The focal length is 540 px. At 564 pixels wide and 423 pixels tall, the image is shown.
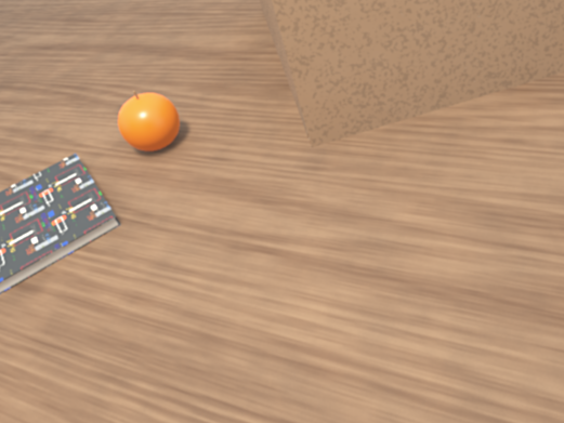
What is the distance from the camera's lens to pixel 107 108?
741 mm

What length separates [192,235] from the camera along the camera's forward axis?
0.506m

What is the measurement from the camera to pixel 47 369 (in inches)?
17.12

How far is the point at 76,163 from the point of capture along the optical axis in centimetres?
62.9

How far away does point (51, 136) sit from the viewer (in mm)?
720

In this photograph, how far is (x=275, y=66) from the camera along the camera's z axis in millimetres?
713

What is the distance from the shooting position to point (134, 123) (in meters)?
0.588

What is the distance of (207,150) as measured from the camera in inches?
23.78

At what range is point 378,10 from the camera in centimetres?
47.4
